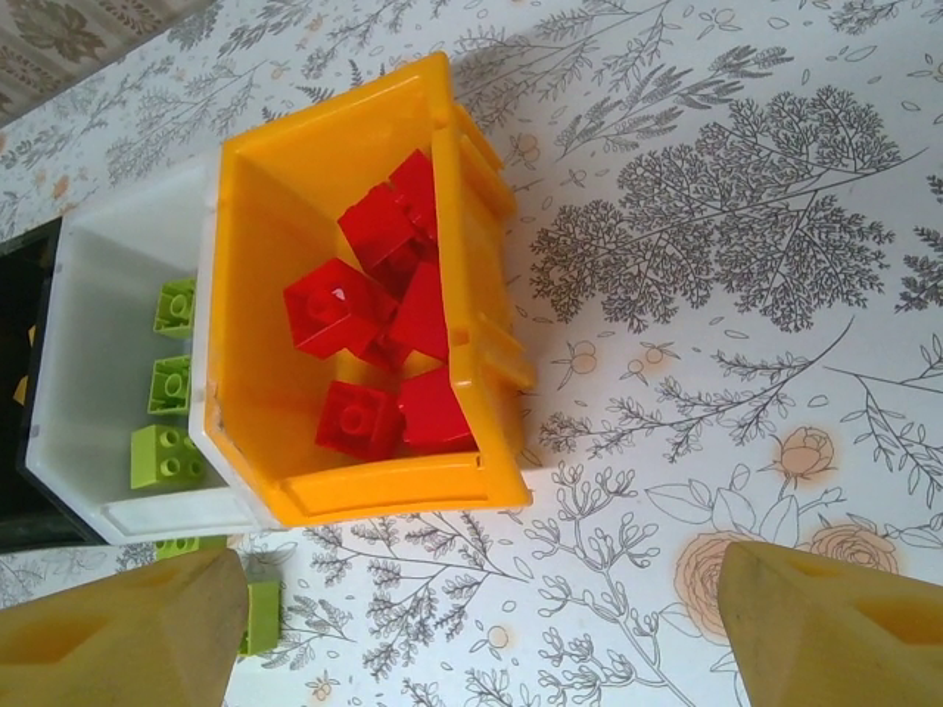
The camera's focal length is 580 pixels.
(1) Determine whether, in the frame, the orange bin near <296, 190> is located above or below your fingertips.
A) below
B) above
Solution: B
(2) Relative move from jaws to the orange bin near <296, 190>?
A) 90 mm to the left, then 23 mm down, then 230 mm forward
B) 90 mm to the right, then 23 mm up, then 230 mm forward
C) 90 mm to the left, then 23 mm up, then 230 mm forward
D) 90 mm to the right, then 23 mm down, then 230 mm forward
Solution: C
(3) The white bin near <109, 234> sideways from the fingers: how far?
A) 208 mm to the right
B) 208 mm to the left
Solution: B
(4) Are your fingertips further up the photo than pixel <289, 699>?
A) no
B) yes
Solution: B
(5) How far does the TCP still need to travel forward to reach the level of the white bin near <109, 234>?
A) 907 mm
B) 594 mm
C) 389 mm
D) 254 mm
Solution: D
